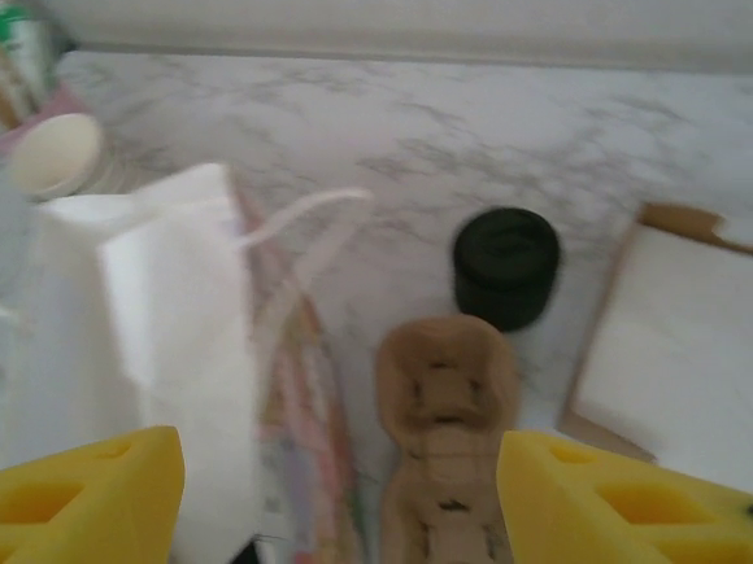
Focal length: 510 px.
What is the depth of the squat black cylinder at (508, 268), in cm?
39.0
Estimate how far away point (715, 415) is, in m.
0.374
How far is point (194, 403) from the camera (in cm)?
29.2
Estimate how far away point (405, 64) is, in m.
0.656
